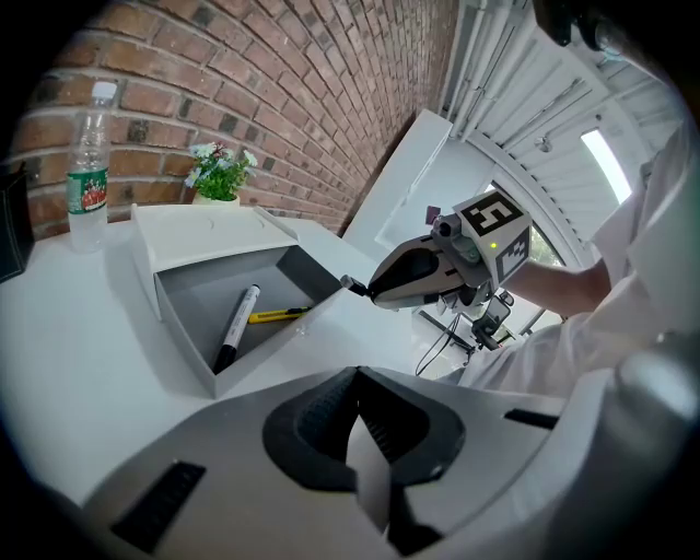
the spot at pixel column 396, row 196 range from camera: 109.5 centimeters
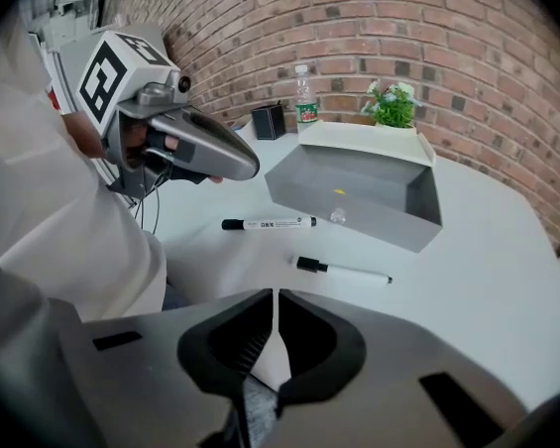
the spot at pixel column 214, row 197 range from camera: 31.1 centimeters
